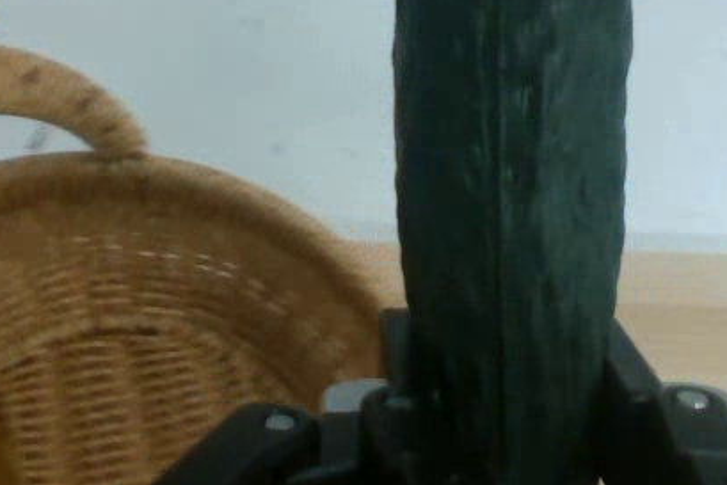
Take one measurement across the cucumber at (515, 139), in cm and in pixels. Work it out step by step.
Physical span ≈ 3.0 cm
Opposite edges: (394, 139), (624, 140)
Span in the image = √((624 − 394)² + (140 − 139)²) = 230 px
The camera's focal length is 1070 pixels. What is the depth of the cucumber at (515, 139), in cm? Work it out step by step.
Distance = focal length × physical span ÷ span in the image = 1070 × 3.0 ÷ 230 = 14.0 cm
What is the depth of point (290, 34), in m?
0.447
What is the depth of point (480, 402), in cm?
14.4
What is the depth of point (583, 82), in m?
0.132
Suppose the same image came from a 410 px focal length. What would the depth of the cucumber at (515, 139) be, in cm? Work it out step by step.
Distance = focal length × physical span ÷ span in the image = 410 × 3.0 ÷ 230 = 5.3 cm
